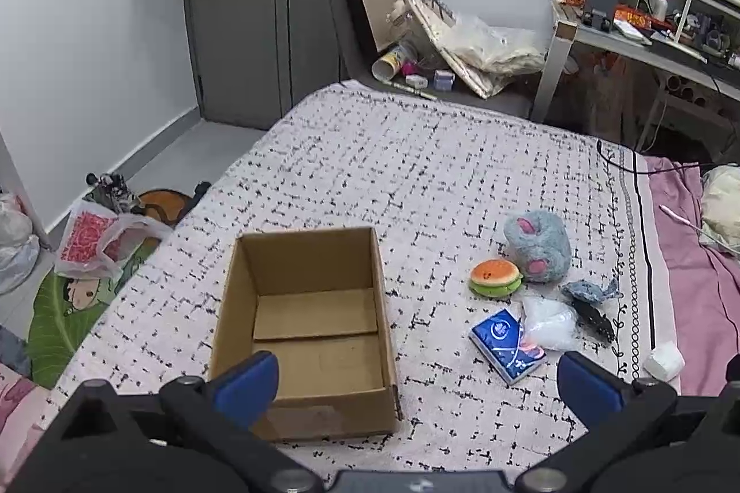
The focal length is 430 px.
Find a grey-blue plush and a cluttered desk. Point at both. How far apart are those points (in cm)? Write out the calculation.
Grey-blue plush: at (538, 246), depth ≈ 48.3 cm
Cluttered desk: at (713, 58), depth ≈ 80.0 cm
Offset in the image plane ≈ 75.4 cm
Depth offset = 80.0 - 48.3 = 31.7 cm
Straight-line distance = sqrt(offset in the image plane^2 + depth offset^2) = sqrt(75.4^2 + 31.7^2) = 81.8 cm
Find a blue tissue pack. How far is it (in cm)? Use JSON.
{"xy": [506, 344], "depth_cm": 43.0}
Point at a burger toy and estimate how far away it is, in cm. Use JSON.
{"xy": [494, 277], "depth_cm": 48.5}
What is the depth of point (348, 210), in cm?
60.6
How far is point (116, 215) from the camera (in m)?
1.049
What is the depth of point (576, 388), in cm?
12.1
